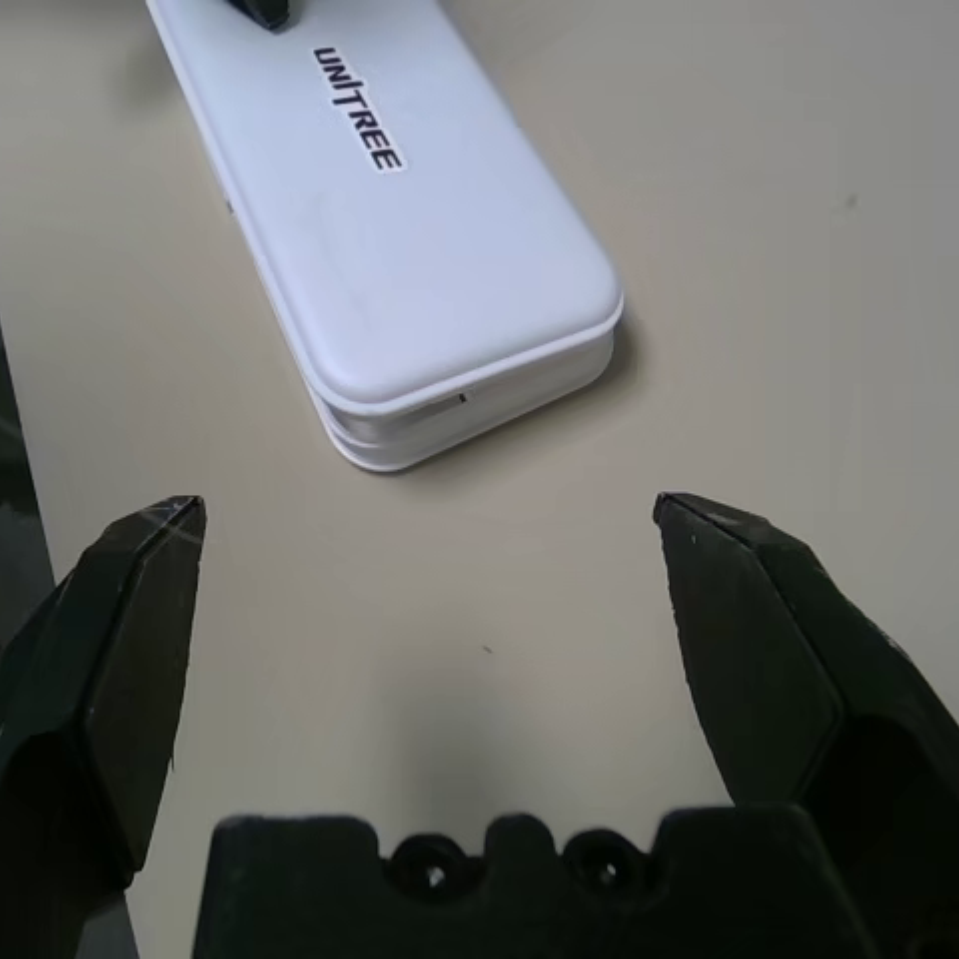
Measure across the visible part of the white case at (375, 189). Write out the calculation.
Actual span ~ 9.0 cm
Endpoints: (249, 245), (516, 128)
Span in pixels = sqrt((516 - 249)**2 + (245 - 128)**2) = 292 px
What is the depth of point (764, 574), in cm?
9.1
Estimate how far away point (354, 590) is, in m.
0.208
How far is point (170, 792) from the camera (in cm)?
19.6
